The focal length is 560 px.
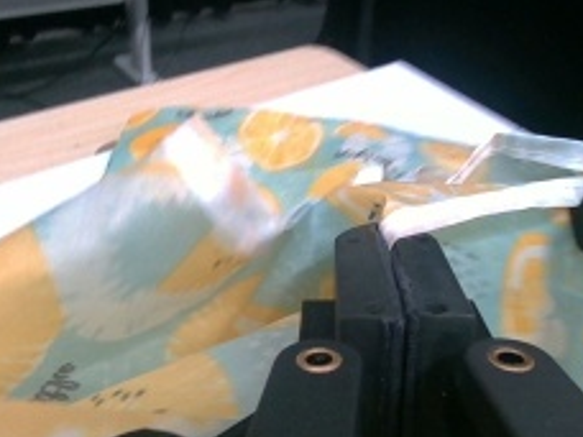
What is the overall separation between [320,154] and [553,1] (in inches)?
28.80

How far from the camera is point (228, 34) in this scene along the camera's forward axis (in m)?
2.095

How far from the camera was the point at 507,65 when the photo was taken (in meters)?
0.969

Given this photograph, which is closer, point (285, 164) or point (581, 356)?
point (581, 356)

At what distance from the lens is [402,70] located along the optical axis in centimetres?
47.4

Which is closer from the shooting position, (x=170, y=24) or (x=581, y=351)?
(x=581, y=351)

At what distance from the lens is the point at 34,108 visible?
5.228 ft

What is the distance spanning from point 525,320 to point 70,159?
11.81 inches

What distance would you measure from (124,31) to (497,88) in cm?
133.1

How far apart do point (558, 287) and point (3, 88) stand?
5.860 feet

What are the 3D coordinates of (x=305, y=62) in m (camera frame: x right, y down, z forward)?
(0.014, -0.141, 0.508)

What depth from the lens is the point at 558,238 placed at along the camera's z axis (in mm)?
160

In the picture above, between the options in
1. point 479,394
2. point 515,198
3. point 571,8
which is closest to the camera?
point 479,394

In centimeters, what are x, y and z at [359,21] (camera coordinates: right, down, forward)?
(16.7, -47.8, 135.5)

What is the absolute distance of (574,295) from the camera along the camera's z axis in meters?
0.157

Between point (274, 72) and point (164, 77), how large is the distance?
1409mm

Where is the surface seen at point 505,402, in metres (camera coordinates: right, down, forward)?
(0.025, 0.021, 0.062)

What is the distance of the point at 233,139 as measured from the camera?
33.7cm

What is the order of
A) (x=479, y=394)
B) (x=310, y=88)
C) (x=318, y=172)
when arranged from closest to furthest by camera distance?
(x=479, y=394) < (x=318, y=172) < (x=310, y=88)

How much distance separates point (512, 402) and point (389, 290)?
28mm

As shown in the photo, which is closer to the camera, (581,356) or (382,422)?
(382,422)

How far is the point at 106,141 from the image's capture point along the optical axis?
37.8 cm

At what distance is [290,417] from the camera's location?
6.1cm
